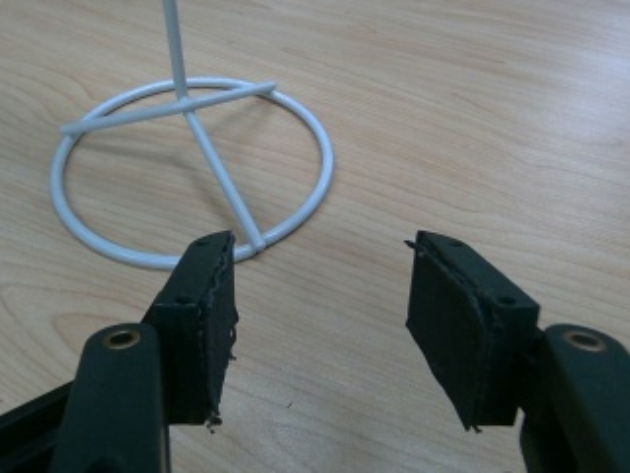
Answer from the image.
For the table seen at (501, 119) versus pixel (569, 272), the deeper object is the table seen at (501, 119).
Between pixel (306, 251) and pixel (205, 408), the object deeper in the scene is pixel (306, 251).
The distance from the table seen at (501, 119) to pixel (205, 408) is 9.6 inches.
Between pixel (306, 251) and pixel (262, 203), the distance is 1.3 inches.
From where the picture was taken, pixel (262, 203) is about 7.7 inches away.
Measured from the camera, pixel (252, 255) is 6.9 inches away.
Pixel (38, 38) appears at a camera distance of 10.8 inches.
Measured in 3D, the distance from pixel (252, 255) to pixel (323, 81) is 5.6 inches.
